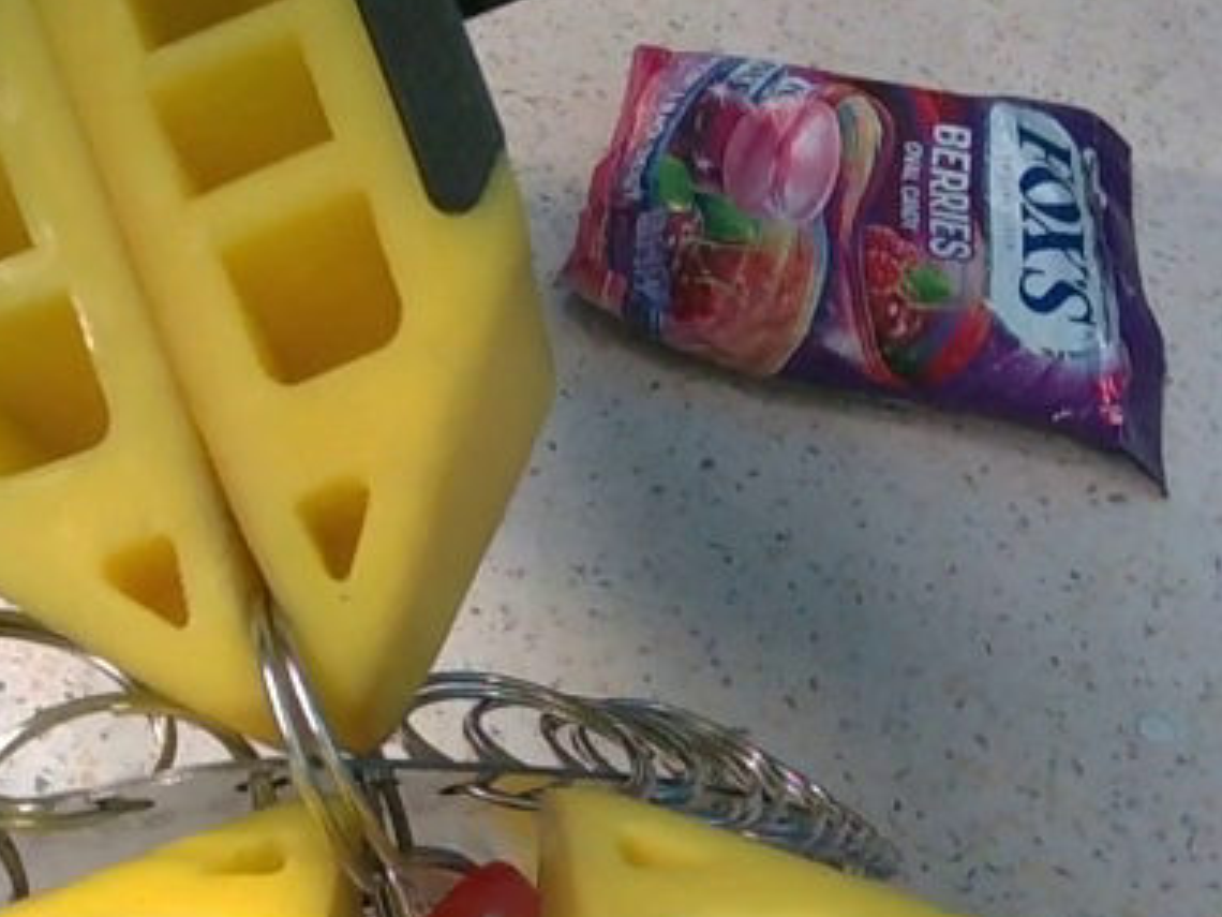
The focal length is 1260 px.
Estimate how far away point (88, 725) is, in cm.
27.6
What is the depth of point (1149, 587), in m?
0.30
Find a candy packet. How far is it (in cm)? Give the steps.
Location: (808, 226)
Endpoints: (601, 158), (1145, 303)
Size in the image = sqrt((1145 - 601)^2 + (303 - 158)^2) = 563 px
Physical size ≈ 15.9 cm
Depth = focal length * physical size / size in the image = 1260 * 15.9 / 563 = 35.6 cm
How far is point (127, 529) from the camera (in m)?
0.08
